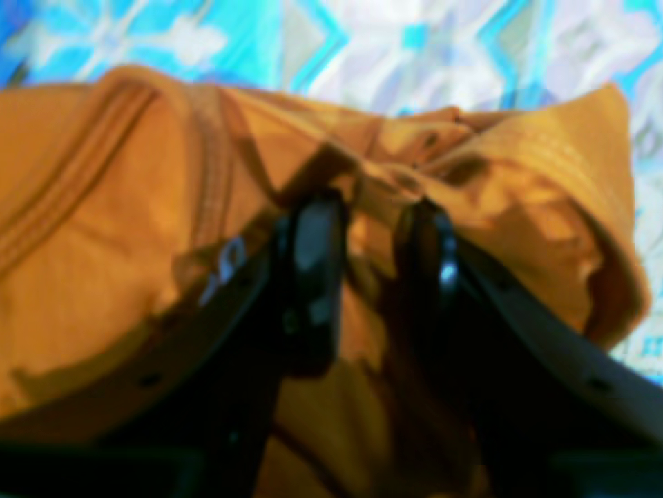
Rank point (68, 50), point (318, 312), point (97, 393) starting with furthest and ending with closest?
point (68, 50)
point (318, 312)
point (97, 393)

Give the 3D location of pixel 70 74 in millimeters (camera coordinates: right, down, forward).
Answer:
(-70, -48, 111)

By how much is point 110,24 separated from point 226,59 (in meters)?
0.031

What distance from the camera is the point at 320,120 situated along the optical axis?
0.107m

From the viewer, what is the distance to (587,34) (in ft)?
0.363

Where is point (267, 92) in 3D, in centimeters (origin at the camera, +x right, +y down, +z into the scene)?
(-1.8, -4.5, 11.2)

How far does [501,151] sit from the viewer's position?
0.315 ft

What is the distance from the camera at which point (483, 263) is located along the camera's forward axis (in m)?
0.086

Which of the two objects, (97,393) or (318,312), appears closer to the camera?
(97,393)

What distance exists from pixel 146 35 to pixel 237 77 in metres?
0.026

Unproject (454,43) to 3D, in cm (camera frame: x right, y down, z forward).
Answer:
(3.7, -6.3, 11.2)

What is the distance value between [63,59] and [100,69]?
10 millimetres

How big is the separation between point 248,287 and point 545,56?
113 millimetres

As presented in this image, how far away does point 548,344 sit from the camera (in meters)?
0.061

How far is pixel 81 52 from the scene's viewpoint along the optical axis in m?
0.112

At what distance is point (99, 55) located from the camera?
112 millimetres

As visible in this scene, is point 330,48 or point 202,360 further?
point 330,48

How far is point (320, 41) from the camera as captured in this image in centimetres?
11.2

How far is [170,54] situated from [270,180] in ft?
0.152

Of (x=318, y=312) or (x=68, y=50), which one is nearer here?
(x=318, y=312)

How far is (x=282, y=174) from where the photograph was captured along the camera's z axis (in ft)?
0.349

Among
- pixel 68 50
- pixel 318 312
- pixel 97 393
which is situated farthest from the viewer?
pixel 68 50

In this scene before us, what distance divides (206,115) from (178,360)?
0.064m
